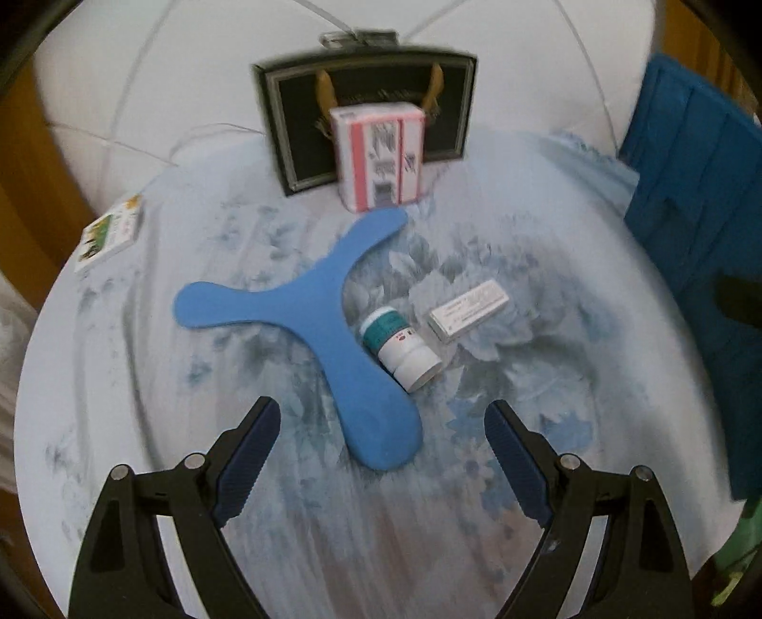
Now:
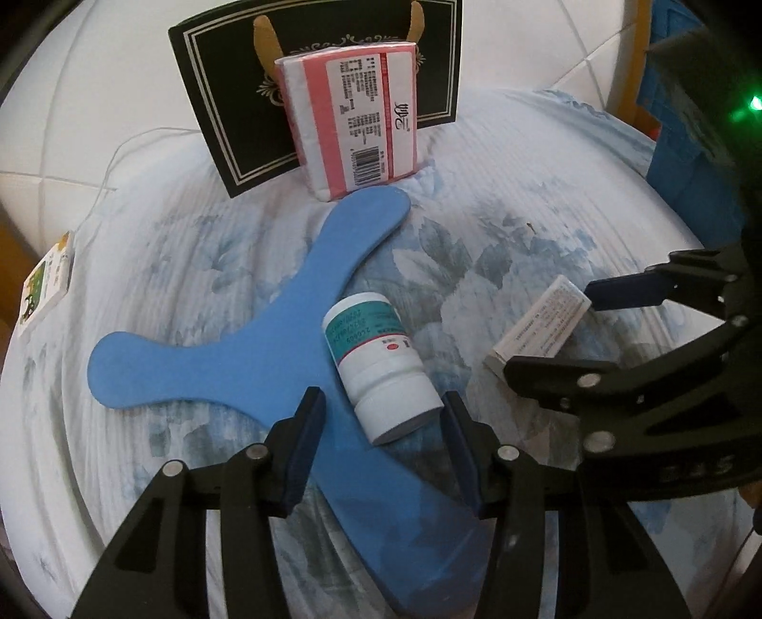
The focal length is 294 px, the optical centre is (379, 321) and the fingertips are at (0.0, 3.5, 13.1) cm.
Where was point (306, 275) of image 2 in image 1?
[333, 257]
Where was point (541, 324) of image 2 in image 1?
[466, 304]
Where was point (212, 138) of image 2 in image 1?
[278, 154]
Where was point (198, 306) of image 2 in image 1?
[260, 266]
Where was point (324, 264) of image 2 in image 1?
[345, 252]
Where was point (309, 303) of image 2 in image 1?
[334, 273]
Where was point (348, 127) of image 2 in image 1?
[374, 168]
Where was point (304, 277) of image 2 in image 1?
[332, 258]
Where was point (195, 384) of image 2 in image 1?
[256, 310]
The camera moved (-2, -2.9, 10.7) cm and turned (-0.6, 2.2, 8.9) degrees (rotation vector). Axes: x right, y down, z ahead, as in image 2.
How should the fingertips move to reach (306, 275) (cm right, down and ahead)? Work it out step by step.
Same point in image 1: (333, 257)
Lens distortion: small
Without the rotation = (333, 257) rotated by (0.6, -2.2, -8.9) degrees = (312, 262)
Shift in y = 262 - 275 = -13 px
Pixels from centre = 262 - 321 = -59 px
Depth = (focal length * move down - pixels from centre * move ahead) / shift = (294 * (-2.9) - (-59) * 10.7) / (-13) = (-852.6 - (-631.3)) / (-13) = -221.3 / (-13) = 17.0 cm
Right of the camera = (x - centre x) * depth / focal length = (306 - 379) * 17.0 / 294 = -4.2 cm
Down from the camera = (y - centre y) * depth / focal length = (275 - 321) * 17.0 / 294 = -2.7 cm
From the fingertips = (right, down, depth) - fingertips = (-4.2, -2.7, 17.0) - (0.0, 3.5, 13.1) = (-4.2, -6.2, 3.9) cm
If I closed now, would that point be between the fingertips? no
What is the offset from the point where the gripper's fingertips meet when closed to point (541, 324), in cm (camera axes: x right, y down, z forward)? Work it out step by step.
Same point in image 1: (466, 304)
Lens distortion: too large to triangulate
Estimated depth ≈ 13.0 cm
Right of the camera ≈ 8.0 cm
Down from the camera ≈ 0.2 cm
From the fingertips = (right, down, depth) - fingertips = (8.0, 0.2, 13.0) - (0.0, 3.5, 13.1) = (8.0, -3.3, -0.1) cm
If I closed now, would that point be between the fingertips? no
